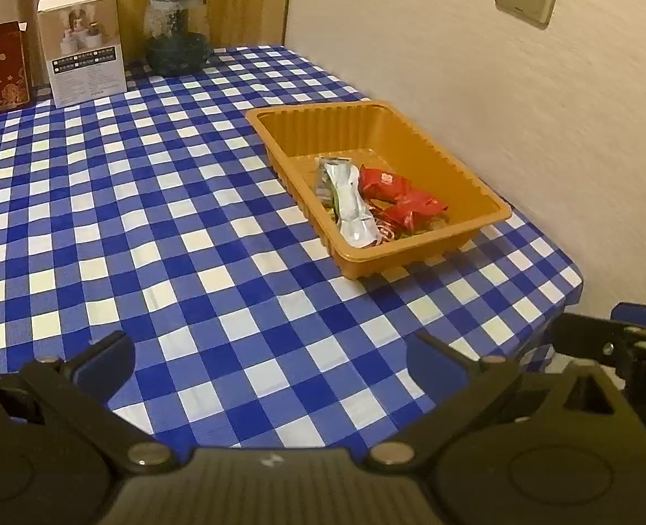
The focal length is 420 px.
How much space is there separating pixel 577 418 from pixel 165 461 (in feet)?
0.249

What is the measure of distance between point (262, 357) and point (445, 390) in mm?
232

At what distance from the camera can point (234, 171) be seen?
49.5 cm

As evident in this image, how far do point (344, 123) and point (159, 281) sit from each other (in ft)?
1.078

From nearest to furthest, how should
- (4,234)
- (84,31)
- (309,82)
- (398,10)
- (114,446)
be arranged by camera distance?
1. (114,446)
2. (4,234)
3. (84,31)
4. (398,10)
5. (309,82)

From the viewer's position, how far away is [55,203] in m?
0.405

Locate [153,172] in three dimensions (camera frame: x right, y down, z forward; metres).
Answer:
(-0.207, -0.110, 0.471)

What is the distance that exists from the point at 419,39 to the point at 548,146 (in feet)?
0.871

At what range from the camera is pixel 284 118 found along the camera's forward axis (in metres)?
0.497

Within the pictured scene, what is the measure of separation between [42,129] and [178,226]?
1.112 feet

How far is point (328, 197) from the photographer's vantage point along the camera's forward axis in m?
0.457

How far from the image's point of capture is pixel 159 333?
12.69 inches

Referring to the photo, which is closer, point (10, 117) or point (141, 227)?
point (141, 227)

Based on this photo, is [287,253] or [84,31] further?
[84,31]

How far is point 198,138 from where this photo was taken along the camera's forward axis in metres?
0.539

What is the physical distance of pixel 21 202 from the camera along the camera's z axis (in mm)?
394

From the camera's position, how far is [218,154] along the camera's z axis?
0.517m

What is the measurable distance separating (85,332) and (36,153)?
1.094 ft

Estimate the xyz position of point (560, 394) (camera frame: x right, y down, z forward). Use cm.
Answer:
(5.2, 2.9, 7.6)

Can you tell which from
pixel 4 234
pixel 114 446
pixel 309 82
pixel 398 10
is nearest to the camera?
pixel 114 446

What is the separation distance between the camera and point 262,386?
30.5cm

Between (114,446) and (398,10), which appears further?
(398,10)

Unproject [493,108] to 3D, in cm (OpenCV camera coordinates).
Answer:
(24.2, -20.6, 51.1)
